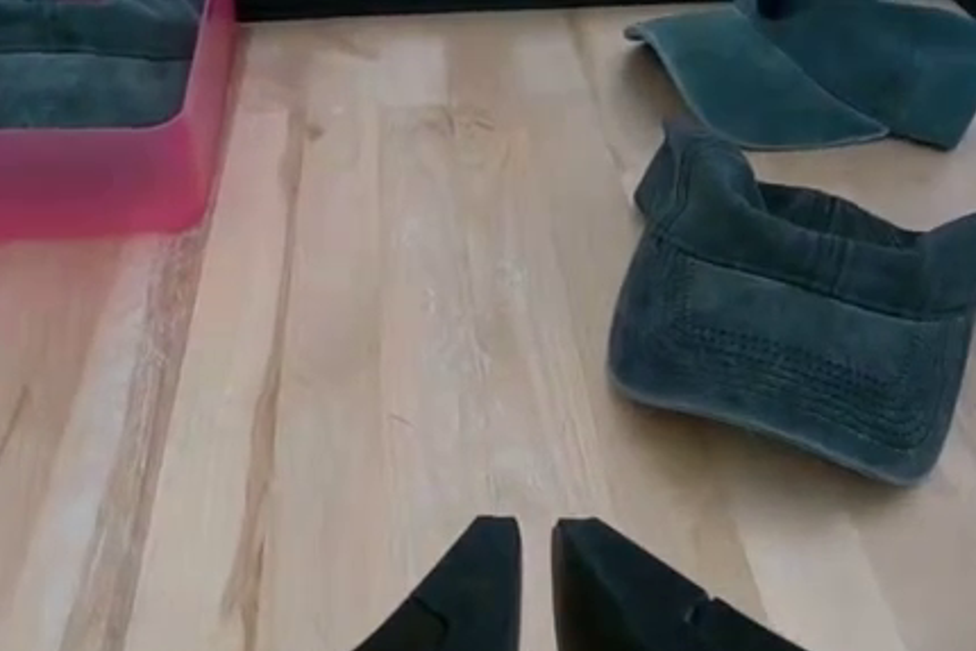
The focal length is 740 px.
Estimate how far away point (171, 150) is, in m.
0.367
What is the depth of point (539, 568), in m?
0.278
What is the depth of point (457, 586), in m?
0.077
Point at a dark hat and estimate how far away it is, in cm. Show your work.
Position in the image: (800, 309)
Edge pixels: (632, 265), (968, 345)
Size in the image = sqrt((968 - 632)^2 + (345 - 265)^2) = 345 px
Real size ≈ 14.9 cm
Distance = focal length * real size / size in the image = 740 * 14.9 / 345 = 32.0 cm
